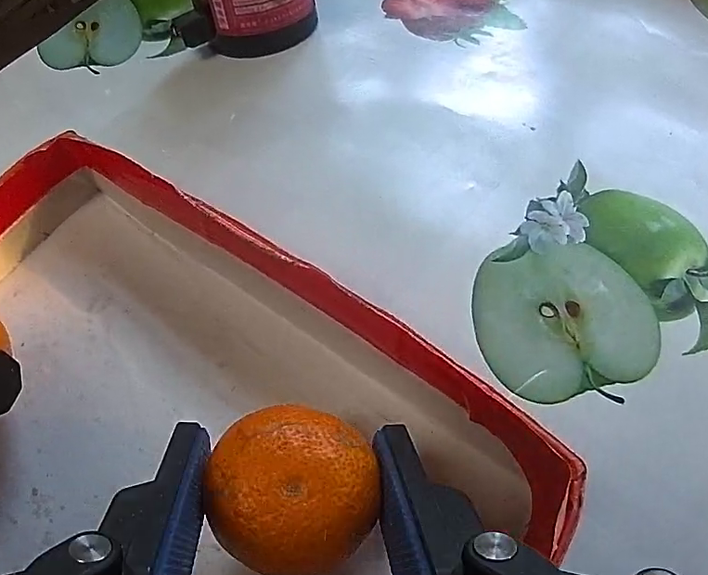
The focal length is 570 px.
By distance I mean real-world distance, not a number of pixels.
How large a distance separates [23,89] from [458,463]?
260 mm

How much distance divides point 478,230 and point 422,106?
0.218 feet

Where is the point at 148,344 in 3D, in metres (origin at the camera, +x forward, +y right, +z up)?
(0.165, -0.062, -0.017)

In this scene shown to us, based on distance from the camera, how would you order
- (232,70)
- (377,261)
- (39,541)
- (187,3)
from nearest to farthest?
1. (39,541)
2. (377,261)
3. (232,70)
4. (187,3)

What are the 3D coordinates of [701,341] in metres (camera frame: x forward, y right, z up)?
(0.151, 0.107, -0.016)

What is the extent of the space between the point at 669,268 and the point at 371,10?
0.190 m

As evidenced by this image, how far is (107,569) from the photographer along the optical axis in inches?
2.74

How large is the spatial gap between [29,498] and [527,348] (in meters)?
0.151

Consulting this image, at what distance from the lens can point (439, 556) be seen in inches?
3.11

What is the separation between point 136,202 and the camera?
187mm

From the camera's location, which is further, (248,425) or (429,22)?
(429,22)

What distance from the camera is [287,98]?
0.231 meters

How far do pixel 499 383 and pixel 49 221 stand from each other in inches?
6.70

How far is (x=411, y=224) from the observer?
0.186 metres

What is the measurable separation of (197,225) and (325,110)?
8.7 cm

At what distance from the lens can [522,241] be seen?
0.583ft

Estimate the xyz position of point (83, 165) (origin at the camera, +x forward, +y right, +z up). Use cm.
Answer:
(19.3, -10.0, 4.6)

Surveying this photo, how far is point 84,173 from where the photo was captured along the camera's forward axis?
0.646 ft

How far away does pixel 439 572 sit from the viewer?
0.075 meters

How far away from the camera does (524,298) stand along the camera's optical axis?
16.6 cm

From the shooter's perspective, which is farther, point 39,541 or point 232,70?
point 232,70

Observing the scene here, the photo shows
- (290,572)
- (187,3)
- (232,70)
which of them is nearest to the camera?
(290,572)

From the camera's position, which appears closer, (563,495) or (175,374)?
(563,495)
